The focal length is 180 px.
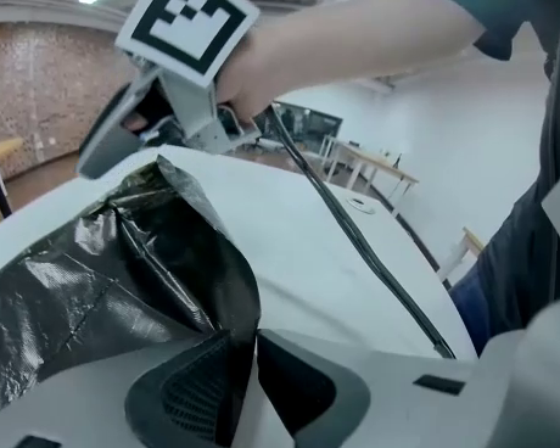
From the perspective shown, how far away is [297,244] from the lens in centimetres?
22.0

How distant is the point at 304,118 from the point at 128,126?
552.7cm

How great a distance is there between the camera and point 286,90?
0.151m

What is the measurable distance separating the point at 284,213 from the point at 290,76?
0.174 meters

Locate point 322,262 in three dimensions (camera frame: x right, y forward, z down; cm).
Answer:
(4.8, 20.5, 4.2)

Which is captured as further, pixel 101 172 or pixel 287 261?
pixel 287 261

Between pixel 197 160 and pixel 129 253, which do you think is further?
pixel 197 160

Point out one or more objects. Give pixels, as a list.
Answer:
- garbage bag (88, 296)

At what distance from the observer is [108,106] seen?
4.53 inches

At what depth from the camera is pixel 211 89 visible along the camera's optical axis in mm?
107

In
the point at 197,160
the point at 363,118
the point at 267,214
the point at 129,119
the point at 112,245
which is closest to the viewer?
the point at 129,119

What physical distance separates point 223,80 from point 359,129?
18.249 ft

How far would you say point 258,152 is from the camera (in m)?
4.571

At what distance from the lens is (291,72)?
134 millimetres

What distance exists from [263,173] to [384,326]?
0.343 m

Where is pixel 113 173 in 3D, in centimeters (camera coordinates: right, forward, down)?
(-28.7, 23.8, -9.7)

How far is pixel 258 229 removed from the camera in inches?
8.69

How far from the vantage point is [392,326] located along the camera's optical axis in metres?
0.157
